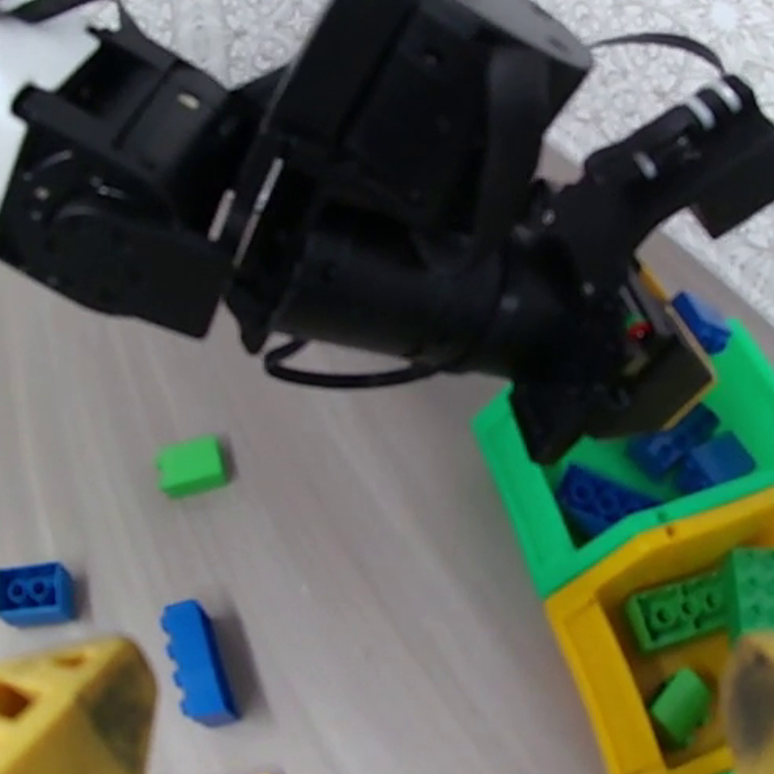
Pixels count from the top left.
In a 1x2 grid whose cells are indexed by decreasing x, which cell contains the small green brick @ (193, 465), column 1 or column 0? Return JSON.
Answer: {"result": "column 1"}
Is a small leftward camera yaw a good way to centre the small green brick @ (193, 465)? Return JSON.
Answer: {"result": "yes"}
